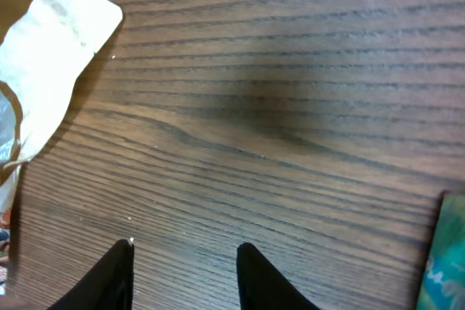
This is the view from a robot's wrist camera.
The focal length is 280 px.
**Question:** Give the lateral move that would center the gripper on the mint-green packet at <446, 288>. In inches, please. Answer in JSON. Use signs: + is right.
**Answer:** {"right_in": 4.1}

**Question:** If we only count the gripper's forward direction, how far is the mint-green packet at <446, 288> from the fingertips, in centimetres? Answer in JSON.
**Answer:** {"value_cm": 1.1}

